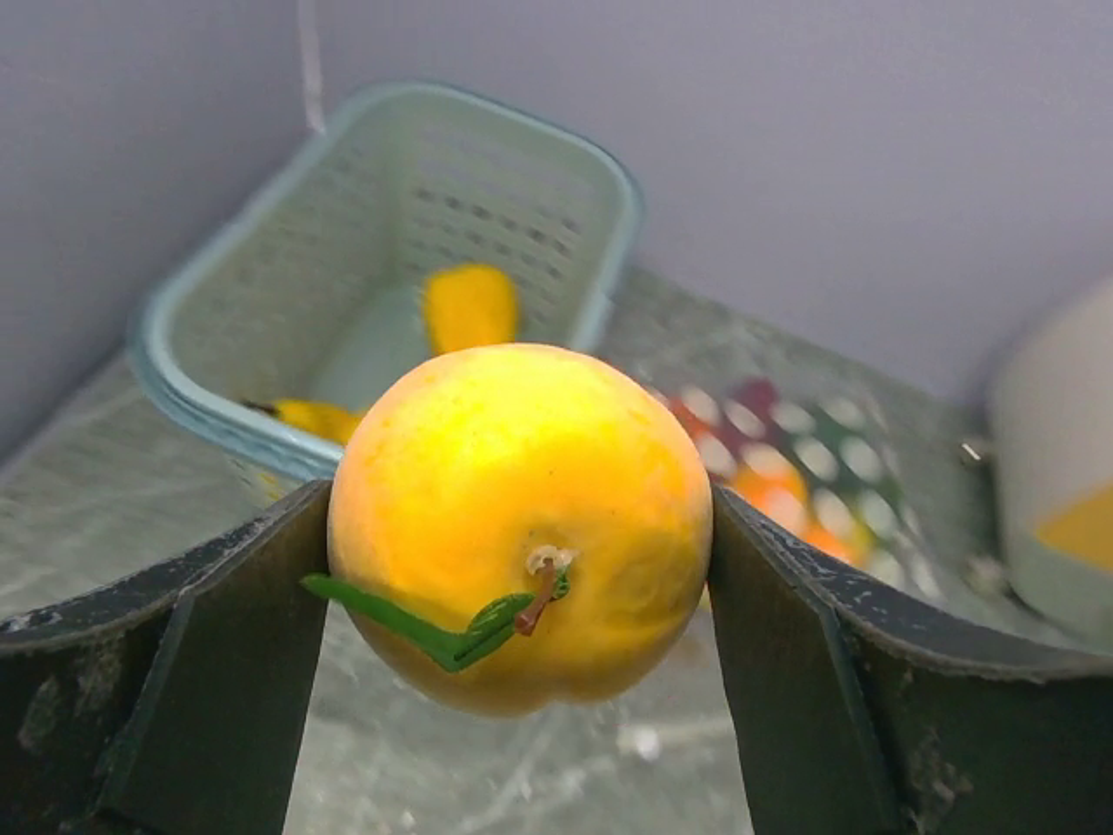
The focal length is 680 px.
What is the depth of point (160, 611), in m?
0.083
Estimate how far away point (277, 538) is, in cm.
11.4
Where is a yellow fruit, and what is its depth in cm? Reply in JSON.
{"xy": [505, 456], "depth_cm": 11.8}
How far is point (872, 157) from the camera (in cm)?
49.8
